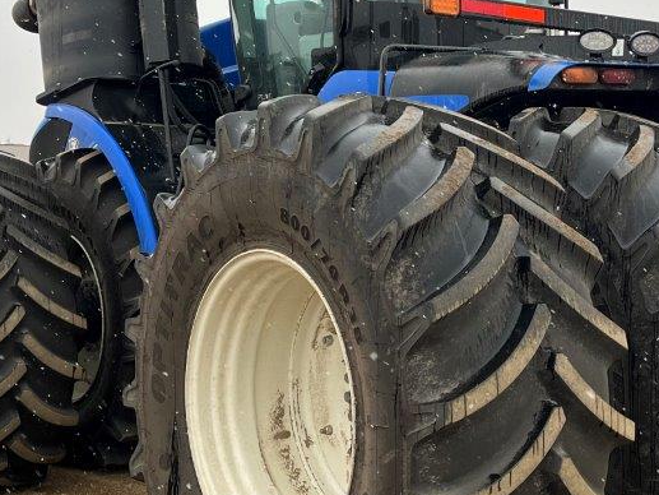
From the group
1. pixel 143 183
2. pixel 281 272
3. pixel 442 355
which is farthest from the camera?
pixel 143 183

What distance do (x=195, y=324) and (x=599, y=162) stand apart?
127cm

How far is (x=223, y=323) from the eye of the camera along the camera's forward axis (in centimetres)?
335

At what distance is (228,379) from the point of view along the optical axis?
3.39m

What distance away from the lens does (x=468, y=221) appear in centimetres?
257

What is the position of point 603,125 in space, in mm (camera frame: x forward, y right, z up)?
(2962, 736, 328)

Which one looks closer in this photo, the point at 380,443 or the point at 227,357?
the point at 380,443

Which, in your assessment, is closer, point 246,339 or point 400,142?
point 400,142

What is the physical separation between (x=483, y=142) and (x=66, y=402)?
9.65 ft

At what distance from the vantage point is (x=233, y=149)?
10.2 ft

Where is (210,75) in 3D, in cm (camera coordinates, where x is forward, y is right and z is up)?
(558, -56, 83)

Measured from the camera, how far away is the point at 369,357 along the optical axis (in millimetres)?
2566

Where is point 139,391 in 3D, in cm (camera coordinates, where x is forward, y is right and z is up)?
(352, -56, -43)

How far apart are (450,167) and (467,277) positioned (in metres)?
0.30

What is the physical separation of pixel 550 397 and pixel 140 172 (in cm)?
297

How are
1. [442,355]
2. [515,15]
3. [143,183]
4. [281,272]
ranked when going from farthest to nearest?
[143,183] → [515,15] → [281,272] → [442,355]

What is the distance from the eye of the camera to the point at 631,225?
2.71 m

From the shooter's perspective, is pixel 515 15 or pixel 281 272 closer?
pixel 281 272

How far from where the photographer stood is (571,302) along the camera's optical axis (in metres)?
2.51

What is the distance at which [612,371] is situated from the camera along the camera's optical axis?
266cm

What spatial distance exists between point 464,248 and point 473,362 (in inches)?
10.3

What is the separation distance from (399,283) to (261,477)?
3.65 feet

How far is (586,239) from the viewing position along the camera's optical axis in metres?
2.70
